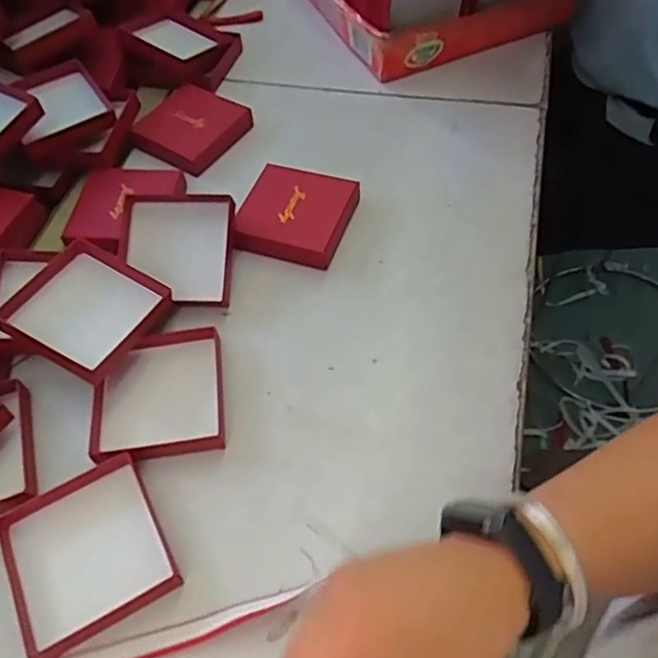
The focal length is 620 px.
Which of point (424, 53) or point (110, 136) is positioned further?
point (424, 53)

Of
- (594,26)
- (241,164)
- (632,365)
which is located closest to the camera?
(241,164)

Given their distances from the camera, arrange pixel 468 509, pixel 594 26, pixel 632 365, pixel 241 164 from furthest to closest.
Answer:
pixel 632 365, pixel 594 26, pixel 241 164, pixel 468 509

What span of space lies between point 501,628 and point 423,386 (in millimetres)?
208

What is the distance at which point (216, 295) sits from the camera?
0.48m

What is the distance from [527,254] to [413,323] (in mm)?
121

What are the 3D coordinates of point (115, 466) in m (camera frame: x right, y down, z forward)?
(-0.143, 0.092, 0.415)

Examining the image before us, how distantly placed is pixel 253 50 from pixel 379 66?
0.16 m

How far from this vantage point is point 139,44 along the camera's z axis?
62.5 cm

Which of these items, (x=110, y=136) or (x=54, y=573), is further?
(x=110, y=136)

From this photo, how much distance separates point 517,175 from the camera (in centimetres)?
59.0

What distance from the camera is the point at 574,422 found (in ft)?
4.19

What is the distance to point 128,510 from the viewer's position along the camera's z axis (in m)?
0.40

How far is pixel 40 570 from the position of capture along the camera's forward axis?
0.38m

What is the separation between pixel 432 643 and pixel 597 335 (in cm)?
122.8

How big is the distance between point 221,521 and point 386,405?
139 mm

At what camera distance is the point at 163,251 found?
19.68 inches

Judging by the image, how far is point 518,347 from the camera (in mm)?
479

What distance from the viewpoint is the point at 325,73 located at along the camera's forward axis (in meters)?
0.69

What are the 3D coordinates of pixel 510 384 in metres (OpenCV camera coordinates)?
(0.130, 0.039, 0.463)

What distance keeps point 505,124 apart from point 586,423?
82.4cm

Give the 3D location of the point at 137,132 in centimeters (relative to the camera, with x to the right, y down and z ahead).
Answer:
(-19.2, -19.8, 60.6)

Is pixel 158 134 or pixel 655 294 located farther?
pixel 655 294
